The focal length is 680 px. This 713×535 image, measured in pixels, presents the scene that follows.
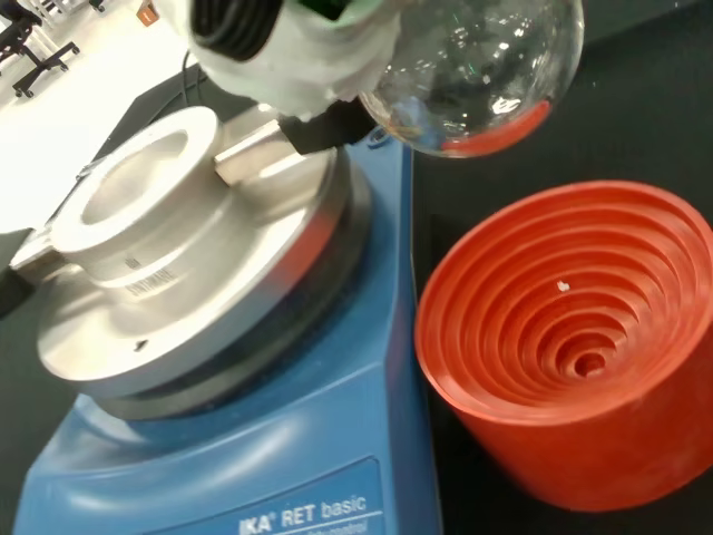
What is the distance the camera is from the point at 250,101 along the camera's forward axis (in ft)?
1.957

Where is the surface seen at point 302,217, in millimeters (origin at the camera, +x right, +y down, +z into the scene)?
(-19, -17, 226)

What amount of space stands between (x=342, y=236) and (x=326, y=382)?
0.055 metres

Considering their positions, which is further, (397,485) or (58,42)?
(58,42)

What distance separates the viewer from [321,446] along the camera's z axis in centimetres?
19.8

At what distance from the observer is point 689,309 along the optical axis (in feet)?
0.615

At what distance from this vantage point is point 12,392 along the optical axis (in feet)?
1.473

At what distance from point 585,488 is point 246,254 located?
12.7cm

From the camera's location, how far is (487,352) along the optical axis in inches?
9.00

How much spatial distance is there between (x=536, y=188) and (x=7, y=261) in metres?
0.232

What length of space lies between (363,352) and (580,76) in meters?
0.230

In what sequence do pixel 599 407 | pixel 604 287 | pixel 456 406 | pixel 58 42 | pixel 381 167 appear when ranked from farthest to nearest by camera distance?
pixel 58 42 → pixel 381 167 → pixel 604 287 → pixel 456 406 → pixel 599 407

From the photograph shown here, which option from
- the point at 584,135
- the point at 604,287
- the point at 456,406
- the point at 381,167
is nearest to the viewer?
the point at 456,406

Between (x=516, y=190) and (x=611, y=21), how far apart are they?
0.434 feet

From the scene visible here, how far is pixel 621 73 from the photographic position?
13.67 inches

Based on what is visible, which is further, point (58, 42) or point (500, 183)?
point (58, 42)

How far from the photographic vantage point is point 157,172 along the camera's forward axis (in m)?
0.269

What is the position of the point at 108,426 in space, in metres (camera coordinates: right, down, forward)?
(-0.095, 0.060, 0.261)

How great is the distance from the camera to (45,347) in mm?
261

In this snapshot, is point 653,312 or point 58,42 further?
point 58,42

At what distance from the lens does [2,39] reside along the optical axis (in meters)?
3.808

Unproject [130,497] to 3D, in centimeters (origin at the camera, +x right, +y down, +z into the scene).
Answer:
(-7.6, 7.6, 22.9)

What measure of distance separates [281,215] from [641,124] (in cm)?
18.2
